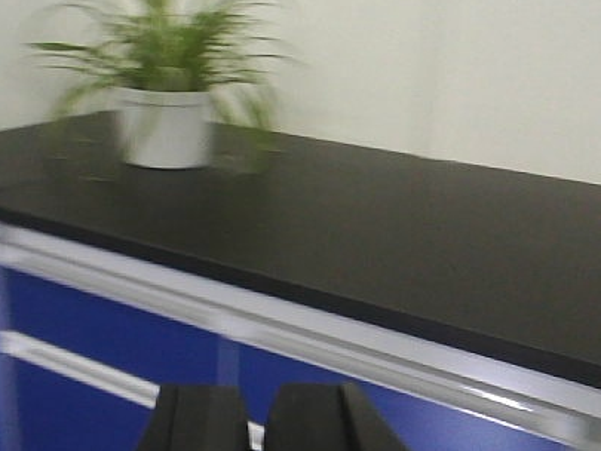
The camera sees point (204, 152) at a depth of 49.3 inches.
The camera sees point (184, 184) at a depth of 44.8 inches.
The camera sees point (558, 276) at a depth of 35.3 inches.
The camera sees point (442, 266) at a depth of 35.3 inches.
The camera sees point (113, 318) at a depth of 36.9 inches.
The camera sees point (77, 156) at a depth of 49.1 inches.
